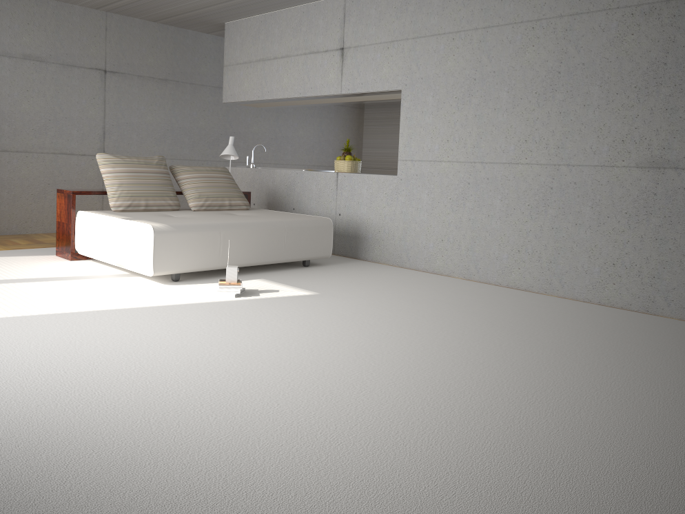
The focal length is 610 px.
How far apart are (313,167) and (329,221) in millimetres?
5263

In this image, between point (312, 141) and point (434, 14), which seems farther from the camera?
point (312, 141)

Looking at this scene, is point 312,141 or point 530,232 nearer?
point 530,232

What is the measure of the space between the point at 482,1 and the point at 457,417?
4.51 m

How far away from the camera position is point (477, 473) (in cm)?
226

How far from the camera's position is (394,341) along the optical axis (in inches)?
153

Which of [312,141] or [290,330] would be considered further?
[312,141]

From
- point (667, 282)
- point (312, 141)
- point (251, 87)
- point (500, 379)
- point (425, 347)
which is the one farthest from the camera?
point (312, 141)

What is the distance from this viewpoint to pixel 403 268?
6736 millimetres

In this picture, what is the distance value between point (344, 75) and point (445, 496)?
232 inches

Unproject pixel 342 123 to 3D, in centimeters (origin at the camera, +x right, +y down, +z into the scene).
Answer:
(-1, -267, 1204)

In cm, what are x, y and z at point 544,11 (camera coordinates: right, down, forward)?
(184, -223, 538)

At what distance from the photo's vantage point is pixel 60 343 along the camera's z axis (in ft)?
11.6

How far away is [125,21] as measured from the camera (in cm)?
863

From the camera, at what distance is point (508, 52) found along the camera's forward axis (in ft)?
18.6

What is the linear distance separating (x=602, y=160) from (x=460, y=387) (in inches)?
118

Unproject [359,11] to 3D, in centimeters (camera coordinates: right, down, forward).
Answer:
(20, -288, 694)

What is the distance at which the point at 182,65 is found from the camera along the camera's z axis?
9.38m

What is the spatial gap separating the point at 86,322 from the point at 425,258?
11.9 ft

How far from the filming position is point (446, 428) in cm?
262

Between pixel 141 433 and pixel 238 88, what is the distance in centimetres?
702

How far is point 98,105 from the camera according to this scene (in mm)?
8550

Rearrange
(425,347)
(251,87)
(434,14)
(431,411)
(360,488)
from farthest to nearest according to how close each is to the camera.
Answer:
(251,87) > (434,14) > (425,347) > (431,411) > (360,488)
